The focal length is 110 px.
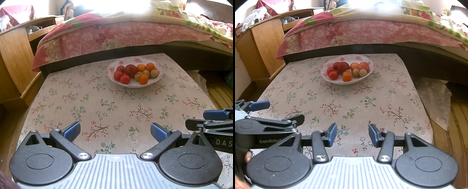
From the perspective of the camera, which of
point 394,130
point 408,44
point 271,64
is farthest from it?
point 271,64

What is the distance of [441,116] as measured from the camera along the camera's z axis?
48.4 centimetres

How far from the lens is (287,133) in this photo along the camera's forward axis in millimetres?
100

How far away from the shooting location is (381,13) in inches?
13.19

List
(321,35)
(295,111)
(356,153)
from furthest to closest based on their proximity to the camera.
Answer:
1. (321,35)
2. (295,111)
3. (356,153)

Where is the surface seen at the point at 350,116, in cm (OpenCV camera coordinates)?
(-0.5, 3.8, 25.6)

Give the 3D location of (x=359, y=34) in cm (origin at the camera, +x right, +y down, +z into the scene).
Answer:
(3.2, -28.5, 39.7)

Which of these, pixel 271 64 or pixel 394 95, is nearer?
pixel 394 95

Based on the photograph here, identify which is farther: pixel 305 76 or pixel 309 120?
pixel 305 76

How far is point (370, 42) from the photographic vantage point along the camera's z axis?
40.9 centimetres

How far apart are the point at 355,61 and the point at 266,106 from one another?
33.8 cm

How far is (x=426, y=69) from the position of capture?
0.442m

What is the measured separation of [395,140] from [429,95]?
61.3cm

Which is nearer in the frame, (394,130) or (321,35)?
(394,130)

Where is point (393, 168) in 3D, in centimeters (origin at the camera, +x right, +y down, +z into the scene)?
(2.3, 3.8, 4.9)

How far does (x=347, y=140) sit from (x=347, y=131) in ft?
0.072

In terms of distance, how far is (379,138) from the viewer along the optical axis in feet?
0.320

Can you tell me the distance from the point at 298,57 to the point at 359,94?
427 mm

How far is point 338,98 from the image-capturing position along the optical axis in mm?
301

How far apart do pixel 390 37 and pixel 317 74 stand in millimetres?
335

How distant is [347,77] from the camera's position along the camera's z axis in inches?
12.02

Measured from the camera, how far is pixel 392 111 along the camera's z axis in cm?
24.9

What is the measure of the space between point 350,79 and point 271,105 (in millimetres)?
292
